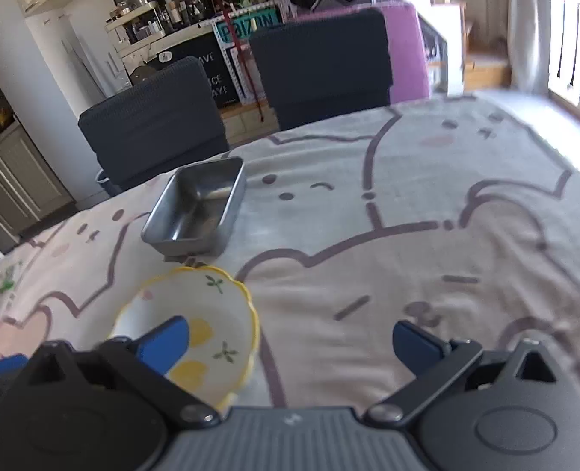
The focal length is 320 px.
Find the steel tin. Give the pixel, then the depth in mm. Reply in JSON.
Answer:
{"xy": [197, 214], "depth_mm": 407}

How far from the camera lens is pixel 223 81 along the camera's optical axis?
1787 mm

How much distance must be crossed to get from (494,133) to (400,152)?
159 millimetres

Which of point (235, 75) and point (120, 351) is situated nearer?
point (120, 351)

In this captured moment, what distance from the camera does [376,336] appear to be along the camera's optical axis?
24.2 cm

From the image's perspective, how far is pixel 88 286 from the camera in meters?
0.371

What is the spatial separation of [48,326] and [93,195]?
2.120 meters

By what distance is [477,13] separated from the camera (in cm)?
185.2

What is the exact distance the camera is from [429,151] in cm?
37.9

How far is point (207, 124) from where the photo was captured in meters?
0.845

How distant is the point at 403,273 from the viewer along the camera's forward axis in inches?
10.81

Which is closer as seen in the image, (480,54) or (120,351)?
(120,351)

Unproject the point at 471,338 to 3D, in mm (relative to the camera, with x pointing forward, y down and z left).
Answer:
(216, 82, -146)

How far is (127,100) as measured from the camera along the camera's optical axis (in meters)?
0.720

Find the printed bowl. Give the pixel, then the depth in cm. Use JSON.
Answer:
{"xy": [189, 299], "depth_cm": 29.1}

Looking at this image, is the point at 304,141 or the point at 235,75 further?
the point at 235,75

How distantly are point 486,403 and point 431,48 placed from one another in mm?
2320

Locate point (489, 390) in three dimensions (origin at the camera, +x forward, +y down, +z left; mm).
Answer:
(54, 34, -45)

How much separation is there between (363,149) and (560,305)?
0.306 metres
